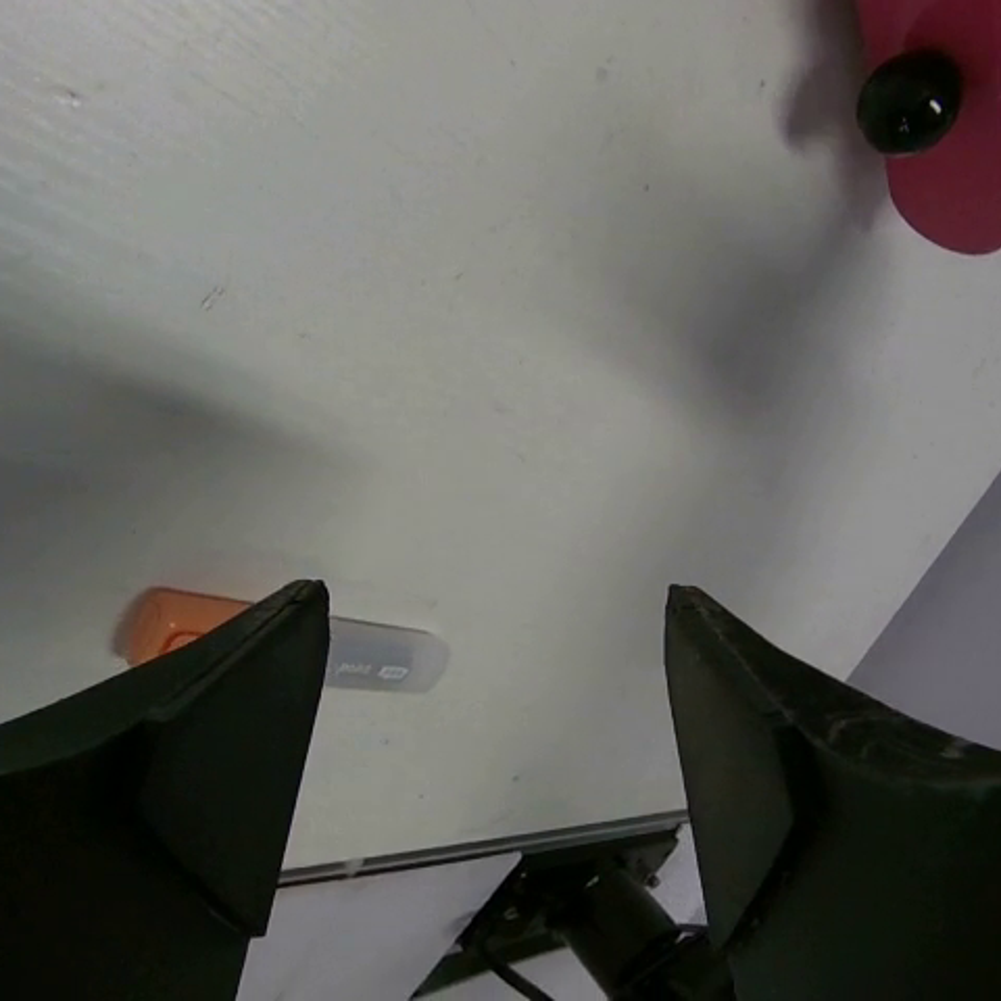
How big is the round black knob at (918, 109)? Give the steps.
Physical span: about 2.9 cm
Opposite edges: (877, 68), (944, 135)
Span in the image = sqrt((944 - 877)^2 + (135 - 68)^2) = 95 px
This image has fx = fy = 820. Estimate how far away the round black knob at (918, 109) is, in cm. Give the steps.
Depth = focal length * physical span / span in the image = 820 * 2.9 / 95 = 25.0 cm
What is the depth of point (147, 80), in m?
0.16
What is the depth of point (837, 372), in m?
0.40
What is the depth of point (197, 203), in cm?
17.7
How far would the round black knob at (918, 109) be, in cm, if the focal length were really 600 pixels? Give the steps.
Depth = focal length * physical span / span in the image = 600 * 2.9 / 95 = 18.3 cm
